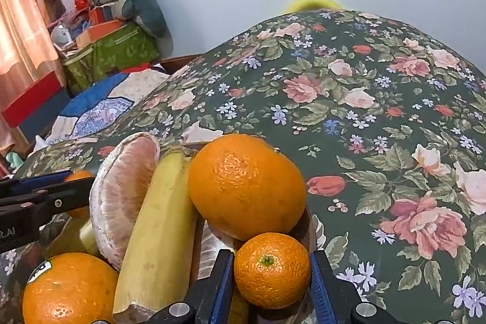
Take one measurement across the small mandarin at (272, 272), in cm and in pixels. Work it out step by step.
Physical size: about 3.4 cm
Opposite edges: (272, 232), (272, 309)
Size in the image = 309 - 232 = 77 px
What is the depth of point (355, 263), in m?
0.142
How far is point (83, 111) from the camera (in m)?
0.734
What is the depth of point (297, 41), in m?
0.373
